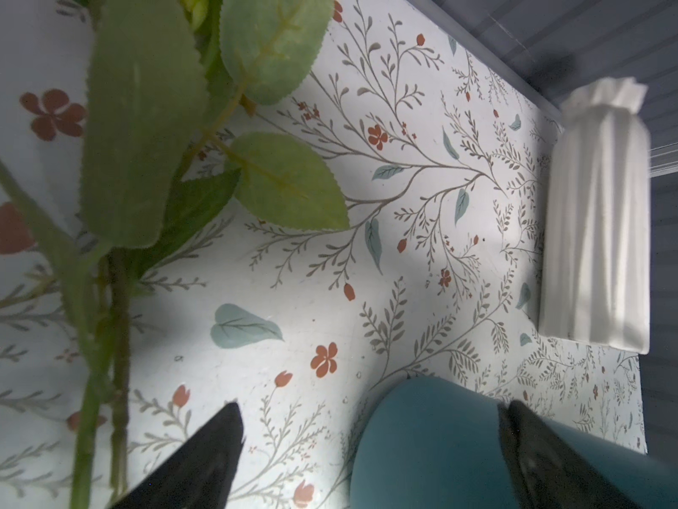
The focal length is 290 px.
Operator: If you stood behind the camera looking the way it points, which hand would be on the side of the thick green stem at pixel column 124, row 419: right or left?
Robot: left
Operator: Should the camera swing right or left to bring the thick green stem at pixel column 124, row 419 toward the centre of the view?
Robot: left
